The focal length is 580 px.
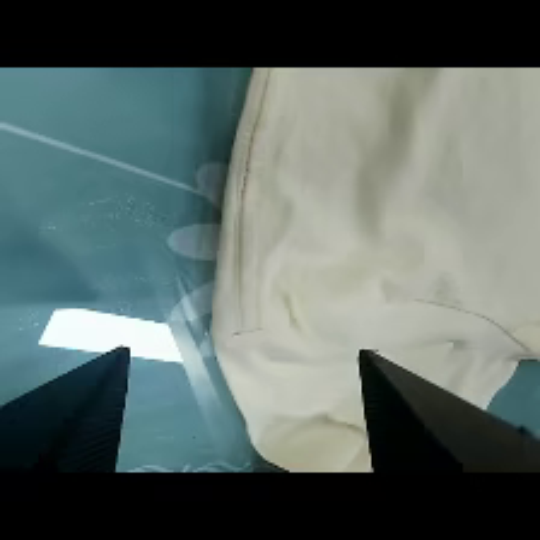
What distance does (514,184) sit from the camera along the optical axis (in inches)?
9.92

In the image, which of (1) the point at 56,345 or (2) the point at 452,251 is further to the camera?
(2) the point at 452,251

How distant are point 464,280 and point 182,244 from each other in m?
0.148

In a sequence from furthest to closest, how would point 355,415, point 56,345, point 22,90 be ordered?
point 355,415 > point 56,345 > point 22,90

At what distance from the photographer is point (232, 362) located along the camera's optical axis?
0.220m

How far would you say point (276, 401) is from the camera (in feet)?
0.815

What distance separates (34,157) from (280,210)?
0.079 metres

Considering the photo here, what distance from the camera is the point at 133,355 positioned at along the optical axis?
0.641 feet

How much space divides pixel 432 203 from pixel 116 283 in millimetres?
128

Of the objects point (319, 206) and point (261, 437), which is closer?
point (319, 206)

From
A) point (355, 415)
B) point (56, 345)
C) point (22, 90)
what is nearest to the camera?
point (22, 90)

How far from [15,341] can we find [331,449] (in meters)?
0.185

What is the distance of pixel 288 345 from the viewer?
0.225 metres

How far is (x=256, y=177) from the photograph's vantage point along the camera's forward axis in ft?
0.587

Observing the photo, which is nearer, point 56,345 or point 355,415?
point 56,345

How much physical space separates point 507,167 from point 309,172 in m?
0.104

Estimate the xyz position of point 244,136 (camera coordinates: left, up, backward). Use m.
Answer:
(0.002, 0.041, -0.167)

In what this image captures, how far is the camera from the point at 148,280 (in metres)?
0.182

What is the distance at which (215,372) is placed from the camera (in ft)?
0.728

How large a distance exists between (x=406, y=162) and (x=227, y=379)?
105 millimetres

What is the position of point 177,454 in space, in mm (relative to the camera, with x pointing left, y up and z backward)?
(30, -72, -237)

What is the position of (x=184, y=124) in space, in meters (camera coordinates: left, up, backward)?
(0.018, 0.043, -0.159)

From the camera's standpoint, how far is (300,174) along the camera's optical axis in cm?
18.7
